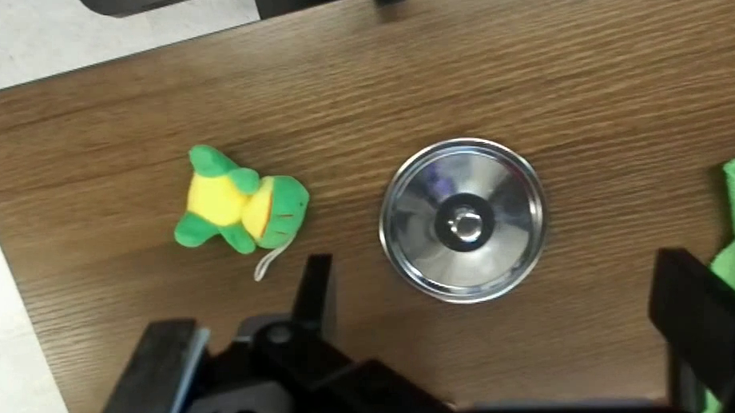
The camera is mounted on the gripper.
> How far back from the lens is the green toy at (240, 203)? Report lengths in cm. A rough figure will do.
30 cm
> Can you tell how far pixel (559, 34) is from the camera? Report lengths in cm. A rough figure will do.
31 cm
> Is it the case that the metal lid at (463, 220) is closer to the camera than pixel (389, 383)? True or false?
false
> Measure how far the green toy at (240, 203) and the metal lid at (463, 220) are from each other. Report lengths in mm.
121 mm
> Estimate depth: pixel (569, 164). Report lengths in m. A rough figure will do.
0.33 m
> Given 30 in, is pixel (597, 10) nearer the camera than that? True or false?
true
